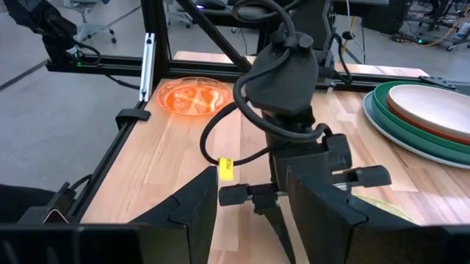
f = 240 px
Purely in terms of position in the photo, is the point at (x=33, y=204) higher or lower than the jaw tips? Lower
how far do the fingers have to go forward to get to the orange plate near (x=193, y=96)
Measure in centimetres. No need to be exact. ~41 cm
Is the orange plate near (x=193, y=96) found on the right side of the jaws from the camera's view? No
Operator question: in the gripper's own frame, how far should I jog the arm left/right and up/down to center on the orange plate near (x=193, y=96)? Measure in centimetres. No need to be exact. 10 cm left; 5 cm down
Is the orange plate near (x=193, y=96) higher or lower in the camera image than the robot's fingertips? Higher
